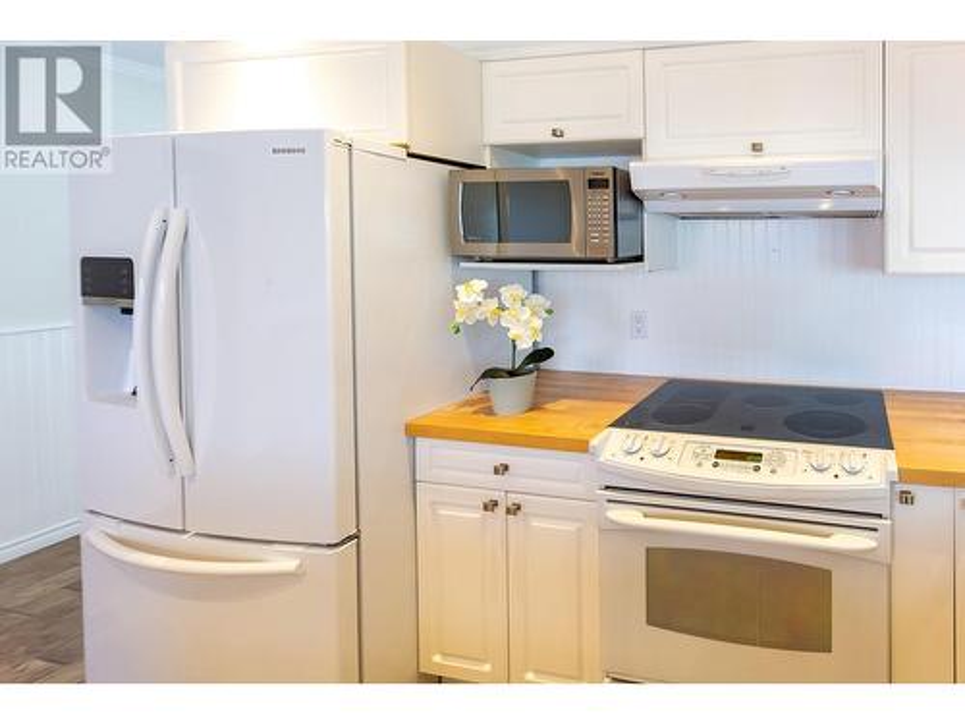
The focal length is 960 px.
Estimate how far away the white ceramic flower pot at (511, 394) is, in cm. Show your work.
Edges: (486, 389), (535, 389)
Physical span ≈ 13.7 cm
Apparent span = 535 - 486 = 49 px
Distance from the camera = focal length * physical span / apparent span = 960 * 13.7 / 49 = 268.4 cm
